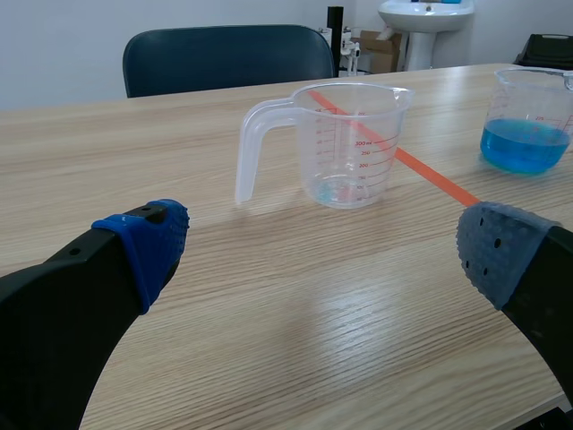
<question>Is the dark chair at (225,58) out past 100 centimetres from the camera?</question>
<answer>No</answer>
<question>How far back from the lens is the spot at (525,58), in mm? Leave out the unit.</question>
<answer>1889</answer>
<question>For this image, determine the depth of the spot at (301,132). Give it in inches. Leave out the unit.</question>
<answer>11</answer>
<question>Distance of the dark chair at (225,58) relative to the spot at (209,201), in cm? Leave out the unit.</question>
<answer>49</answer>
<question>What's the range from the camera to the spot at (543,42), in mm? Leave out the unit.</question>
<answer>1833</answer>
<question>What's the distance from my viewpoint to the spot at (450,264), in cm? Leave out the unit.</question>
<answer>24</answer>
